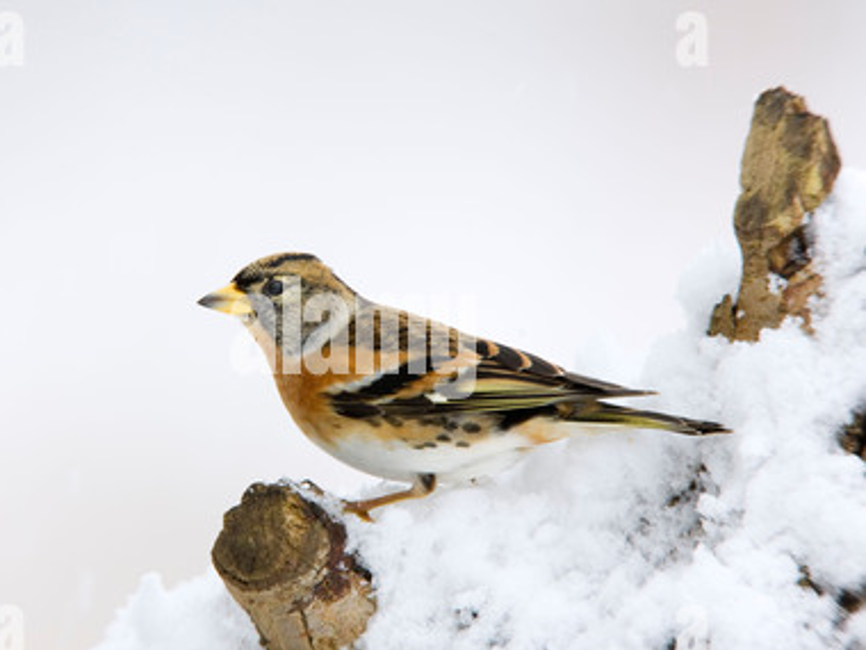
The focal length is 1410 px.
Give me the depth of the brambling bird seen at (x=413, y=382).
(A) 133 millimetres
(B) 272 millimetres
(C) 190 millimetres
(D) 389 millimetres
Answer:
D
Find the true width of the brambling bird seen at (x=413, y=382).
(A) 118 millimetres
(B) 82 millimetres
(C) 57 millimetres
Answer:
C
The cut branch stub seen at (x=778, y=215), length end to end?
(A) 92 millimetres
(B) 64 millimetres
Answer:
B
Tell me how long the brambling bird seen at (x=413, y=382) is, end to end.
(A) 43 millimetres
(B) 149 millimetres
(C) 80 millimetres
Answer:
B
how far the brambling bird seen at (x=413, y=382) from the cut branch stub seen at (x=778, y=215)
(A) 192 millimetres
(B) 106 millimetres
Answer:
B
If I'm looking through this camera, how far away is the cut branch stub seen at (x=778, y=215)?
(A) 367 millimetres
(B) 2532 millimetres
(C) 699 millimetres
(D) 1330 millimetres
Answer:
A
